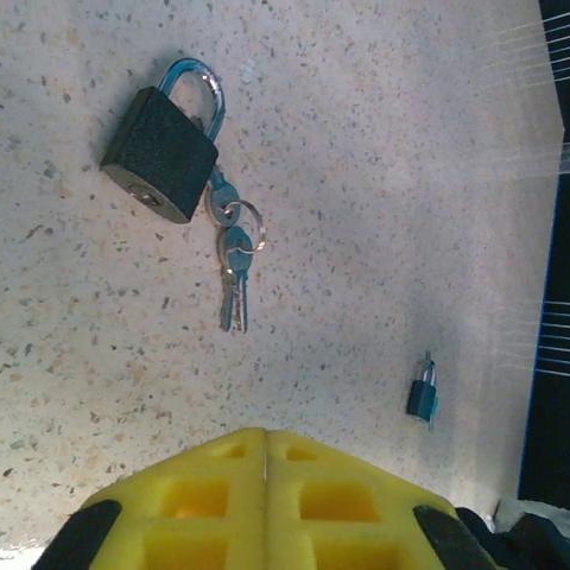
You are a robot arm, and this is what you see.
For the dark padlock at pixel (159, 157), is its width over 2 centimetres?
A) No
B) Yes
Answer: B
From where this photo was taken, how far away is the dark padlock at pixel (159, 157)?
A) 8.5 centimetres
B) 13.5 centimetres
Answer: B
